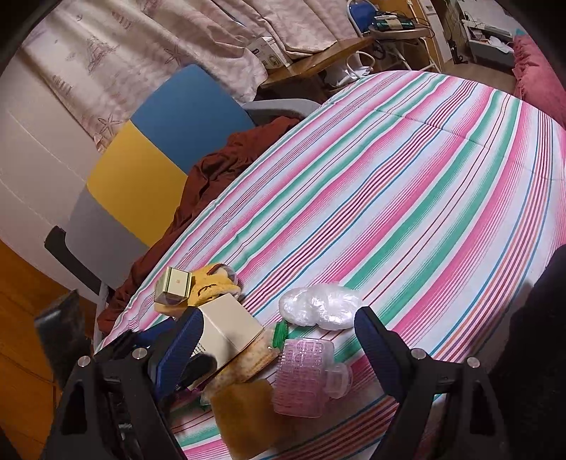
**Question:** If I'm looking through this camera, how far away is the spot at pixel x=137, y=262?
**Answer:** 467 mm

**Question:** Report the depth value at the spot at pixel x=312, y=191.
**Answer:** 287 mm

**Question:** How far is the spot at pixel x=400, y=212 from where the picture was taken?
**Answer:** 197 mm

